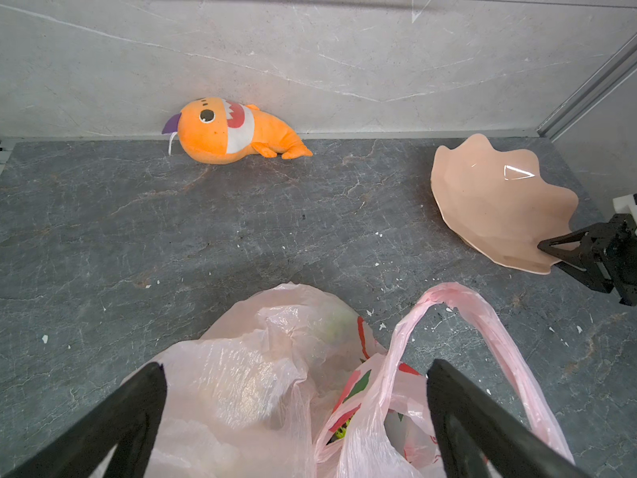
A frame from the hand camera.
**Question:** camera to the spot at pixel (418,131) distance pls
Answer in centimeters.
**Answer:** approximately 60.8 cm

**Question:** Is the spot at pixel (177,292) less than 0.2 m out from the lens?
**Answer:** no

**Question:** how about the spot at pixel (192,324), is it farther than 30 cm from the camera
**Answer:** yes

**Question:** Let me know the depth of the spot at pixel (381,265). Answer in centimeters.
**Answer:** approximately 44.6 cm

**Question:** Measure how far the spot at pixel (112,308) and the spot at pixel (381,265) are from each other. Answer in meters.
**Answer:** approximately 0.401 m

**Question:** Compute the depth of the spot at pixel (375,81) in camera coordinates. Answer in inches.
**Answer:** approximately 19.3 in

